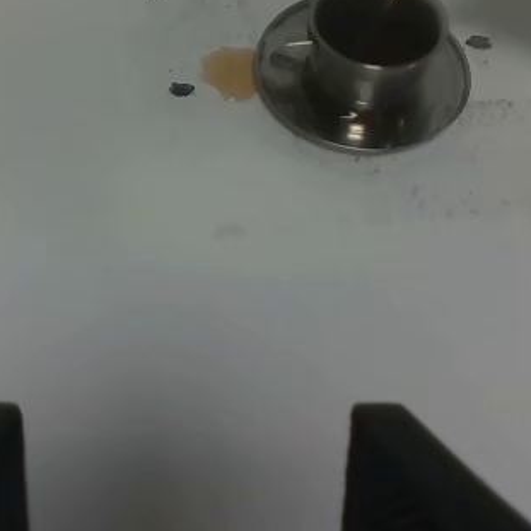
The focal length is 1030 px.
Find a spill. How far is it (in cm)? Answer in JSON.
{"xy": [227, 74], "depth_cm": 46.1}
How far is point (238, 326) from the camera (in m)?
0.387
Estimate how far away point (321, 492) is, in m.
0.352
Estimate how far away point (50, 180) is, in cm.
42.4
